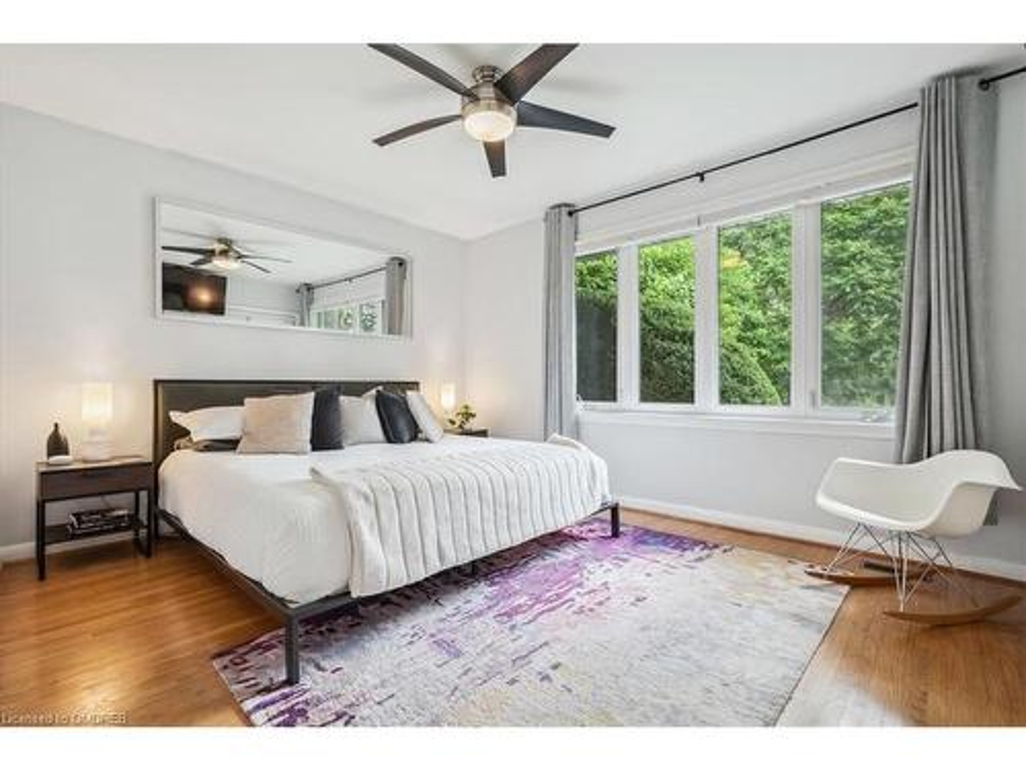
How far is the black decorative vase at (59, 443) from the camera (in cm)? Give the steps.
Edges: (57, 422), (57, 457)
Actual size ≈ 20.3 cm
Size in pixels = 457 - 422 = 35 px
Focal length ≈ 490 px
Depth = focal length * actual size / size in pixels = 490 * 20.3 / 35 = 284.2 cm
